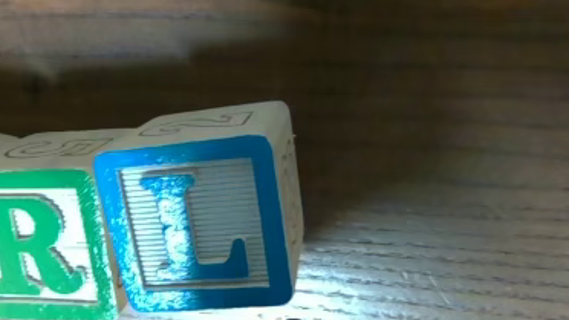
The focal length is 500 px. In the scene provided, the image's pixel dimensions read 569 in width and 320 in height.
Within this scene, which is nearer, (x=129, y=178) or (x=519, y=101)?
(x=129, y=178)

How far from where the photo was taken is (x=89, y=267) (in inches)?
3.34

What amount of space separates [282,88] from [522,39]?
0.046 meters

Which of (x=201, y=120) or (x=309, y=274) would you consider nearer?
(x=201, y=120)

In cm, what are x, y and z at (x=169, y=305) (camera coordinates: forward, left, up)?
(8.4, 2.0, -2.5)

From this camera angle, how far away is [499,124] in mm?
101

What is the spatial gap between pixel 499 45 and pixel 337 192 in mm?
42

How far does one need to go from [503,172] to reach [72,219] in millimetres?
84

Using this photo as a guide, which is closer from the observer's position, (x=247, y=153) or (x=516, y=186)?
(x=247, y=153)

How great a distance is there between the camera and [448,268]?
0.363 ft

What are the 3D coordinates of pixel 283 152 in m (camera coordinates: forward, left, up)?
(0.086, 0.000, 0.001)

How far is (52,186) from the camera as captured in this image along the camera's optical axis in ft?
0.268

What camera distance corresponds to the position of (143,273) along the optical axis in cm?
8.2

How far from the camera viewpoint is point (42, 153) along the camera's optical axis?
0.092 meters

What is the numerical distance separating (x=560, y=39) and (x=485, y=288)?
2.11 inches

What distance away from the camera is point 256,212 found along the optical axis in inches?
3.07

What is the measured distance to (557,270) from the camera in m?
0.108

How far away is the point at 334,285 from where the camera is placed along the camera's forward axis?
0.376 ft

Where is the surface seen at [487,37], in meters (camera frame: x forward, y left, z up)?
(0.097, -0.038, 0.023)
